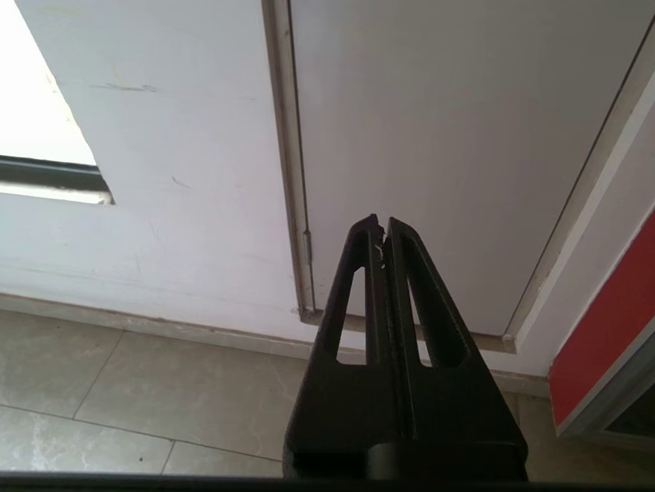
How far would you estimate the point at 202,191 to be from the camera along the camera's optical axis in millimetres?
939

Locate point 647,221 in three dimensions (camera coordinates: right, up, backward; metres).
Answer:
(0.556, 0.042, -0.754)

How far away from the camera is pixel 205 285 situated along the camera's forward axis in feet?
3.865

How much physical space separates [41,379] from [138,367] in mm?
269

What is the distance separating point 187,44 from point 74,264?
0.786 metres

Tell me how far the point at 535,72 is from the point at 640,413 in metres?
0.712

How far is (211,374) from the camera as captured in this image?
1299 millimetres

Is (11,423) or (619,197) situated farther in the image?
(11,423)

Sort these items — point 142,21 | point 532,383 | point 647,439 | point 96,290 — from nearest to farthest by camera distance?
point 142,21 < point 647,439 < point 532,383 < point 96,290

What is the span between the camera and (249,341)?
131.3cm

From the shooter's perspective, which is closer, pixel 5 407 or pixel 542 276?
pixel 542 276

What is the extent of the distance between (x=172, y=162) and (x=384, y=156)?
420 mm

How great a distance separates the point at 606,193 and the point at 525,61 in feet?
0.891

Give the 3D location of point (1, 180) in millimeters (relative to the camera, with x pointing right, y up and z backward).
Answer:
(-769, 155, -1083)

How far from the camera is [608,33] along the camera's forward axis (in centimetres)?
60.8

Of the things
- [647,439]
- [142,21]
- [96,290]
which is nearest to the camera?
[142,21]

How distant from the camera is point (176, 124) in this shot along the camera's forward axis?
32.79 inches

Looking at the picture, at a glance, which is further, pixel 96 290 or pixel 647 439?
pixel 96 290

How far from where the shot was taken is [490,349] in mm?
1126

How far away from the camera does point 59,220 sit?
1.107 m

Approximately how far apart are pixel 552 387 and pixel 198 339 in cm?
98.0

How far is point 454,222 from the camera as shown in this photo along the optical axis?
899 mm

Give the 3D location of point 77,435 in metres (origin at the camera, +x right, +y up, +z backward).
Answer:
(-0.657, -0.499, -1.194)
